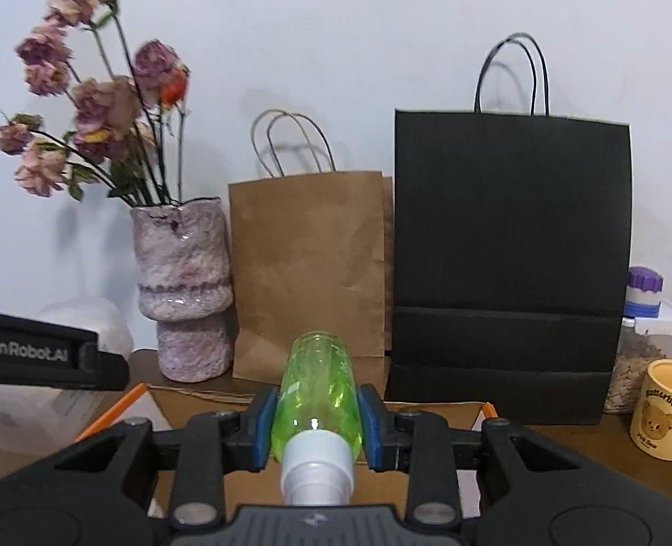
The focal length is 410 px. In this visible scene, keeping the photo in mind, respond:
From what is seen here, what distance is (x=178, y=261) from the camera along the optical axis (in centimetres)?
46.9

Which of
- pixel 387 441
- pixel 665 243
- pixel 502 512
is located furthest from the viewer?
pixel 665 243

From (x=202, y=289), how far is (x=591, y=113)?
1.790 feet

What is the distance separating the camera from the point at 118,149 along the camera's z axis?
39.1cm

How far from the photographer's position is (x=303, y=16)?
47.6cm

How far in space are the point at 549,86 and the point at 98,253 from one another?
766mm

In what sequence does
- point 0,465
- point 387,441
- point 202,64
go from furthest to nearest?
point 202,64, point 0,465, point 387,441

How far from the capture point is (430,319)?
0.410 metres

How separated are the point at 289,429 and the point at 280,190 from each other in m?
0.409

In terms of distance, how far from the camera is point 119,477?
0.196ft

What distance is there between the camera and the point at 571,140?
33.8 centimetres

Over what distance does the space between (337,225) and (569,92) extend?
34.7 centimetres

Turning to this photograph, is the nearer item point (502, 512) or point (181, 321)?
point (502, 512)

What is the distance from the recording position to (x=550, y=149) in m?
0.346

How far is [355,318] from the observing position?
473 mm

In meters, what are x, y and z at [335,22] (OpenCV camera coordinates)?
(0.002, -0.334, 0.469)

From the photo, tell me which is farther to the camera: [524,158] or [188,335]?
[188,335]

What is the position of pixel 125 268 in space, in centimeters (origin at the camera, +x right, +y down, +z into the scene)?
(-36.8, -1.1, 64.7)

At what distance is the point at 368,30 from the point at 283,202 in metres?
0.256

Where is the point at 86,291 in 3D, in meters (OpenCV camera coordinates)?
(-0.486, 0.031, 0.687)

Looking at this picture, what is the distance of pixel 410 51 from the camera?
0.456 metres

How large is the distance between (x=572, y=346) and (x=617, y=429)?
0.123 metres
